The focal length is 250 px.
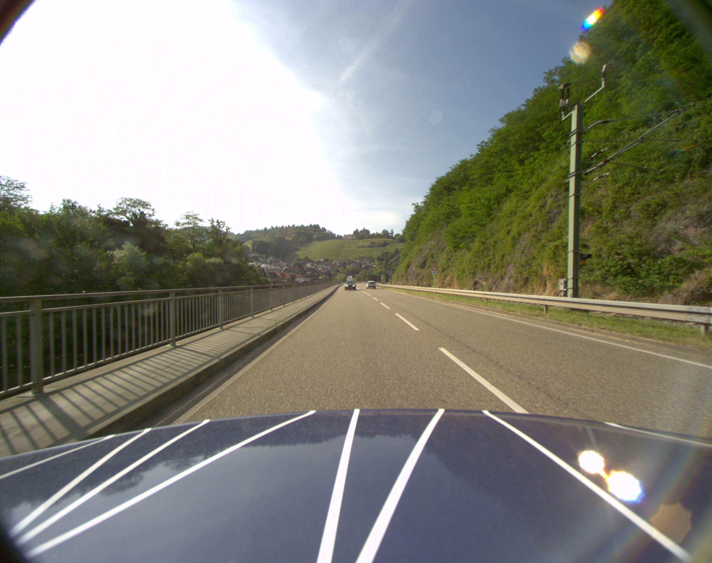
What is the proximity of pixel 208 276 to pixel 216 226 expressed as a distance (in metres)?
22.4

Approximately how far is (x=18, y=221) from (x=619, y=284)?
4515 cm

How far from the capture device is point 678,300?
38.9ft

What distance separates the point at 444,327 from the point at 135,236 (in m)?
47.2

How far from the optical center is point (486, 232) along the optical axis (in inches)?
1232

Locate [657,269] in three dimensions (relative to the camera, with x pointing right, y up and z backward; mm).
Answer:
(15960, 806, -13315)

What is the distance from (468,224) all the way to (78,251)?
147 feet

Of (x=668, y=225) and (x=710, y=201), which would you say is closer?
(x=710, y=201)

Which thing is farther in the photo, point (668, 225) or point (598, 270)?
point (598, 270)

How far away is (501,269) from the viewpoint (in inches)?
1043

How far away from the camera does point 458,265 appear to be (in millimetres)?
36357

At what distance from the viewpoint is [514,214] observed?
91.4ft

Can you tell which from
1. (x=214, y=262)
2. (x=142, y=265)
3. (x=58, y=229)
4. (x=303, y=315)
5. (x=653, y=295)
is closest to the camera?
(x=303, y=315)

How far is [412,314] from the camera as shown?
11.6 meters

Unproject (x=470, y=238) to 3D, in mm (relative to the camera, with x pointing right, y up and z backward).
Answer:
(16451, 6681, -36460)

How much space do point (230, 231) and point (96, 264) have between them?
43.8 m

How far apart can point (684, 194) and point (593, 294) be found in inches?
255

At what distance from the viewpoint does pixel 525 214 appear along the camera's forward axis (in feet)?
82.0

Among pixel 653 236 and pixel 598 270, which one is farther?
pixel 598 270

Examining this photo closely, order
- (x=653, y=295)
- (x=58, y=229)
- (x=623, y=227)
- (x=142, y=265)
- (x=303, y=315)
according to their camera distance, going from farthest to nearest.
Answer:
1. (x=142, y=265)
2. (x=58, y=229)
3. (x=623, y=227)
4. (x=653, y=295)
5. (x=303, y=315)

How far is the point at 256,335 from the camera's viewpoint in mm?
7113

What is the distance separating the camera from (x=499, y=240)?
28.3 metres

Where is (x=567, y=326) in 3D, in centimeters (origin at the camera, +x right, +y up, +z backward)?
(616, -122, -731)
